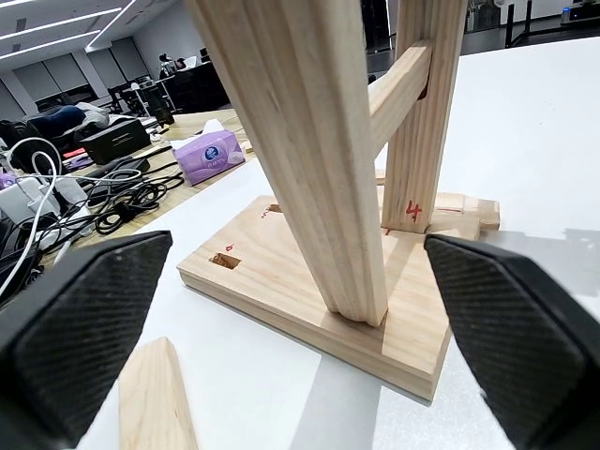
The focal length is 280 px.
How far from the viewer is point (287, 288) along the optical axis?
0.703 feet

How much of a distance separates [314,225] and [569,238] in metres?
0.222

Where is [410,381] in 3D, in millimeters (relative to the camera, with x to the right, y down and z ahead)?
(59, 79, 151)

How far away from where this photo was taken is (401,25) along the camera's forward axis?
0.165m

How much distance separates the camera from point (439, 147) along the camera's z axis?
0.193 m

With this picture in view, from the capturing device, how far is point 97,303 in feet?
0.206

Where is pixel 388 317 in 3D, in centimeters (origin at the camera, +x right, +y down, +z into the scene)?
(5.4, 5.0, 17.0)

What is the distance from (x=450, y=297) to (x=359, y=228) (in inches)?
1.67

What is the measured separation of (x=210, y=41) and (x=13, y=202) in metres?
0.680

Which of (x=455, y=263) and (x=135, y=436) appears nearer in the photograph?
(x=455, y=263)

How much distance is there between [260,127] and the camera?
8.5cm

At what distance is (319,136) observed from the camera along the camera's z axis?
3.10 inches

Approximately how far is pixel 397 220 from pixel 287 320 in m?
0.120

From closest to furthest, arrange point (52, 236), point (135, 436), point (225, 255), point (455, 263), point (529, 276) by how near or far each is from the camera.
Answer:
1. point (529, 276)
2. point (455, 263)
3. point (135, 436)
4. point (225, 255)
5. point (52, 236)

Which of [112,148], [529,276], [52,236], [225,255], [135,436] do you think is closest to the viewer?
[529,276]

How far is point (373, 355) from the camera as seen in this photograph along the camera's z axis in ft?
0.515

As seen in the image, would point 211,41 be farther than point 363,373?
No

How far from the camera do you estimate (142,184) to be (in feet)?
1.969

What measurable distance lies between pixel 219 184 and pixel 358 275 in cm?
44.7

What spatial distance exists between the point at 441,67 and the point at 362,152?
0.383 feet

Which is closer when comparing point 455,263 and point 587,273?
point 455,263

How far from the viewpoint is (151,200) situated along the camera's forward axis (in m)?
0.540

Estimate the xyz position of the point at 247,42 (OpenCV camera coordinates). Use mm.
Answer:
(-12, -44, 66)
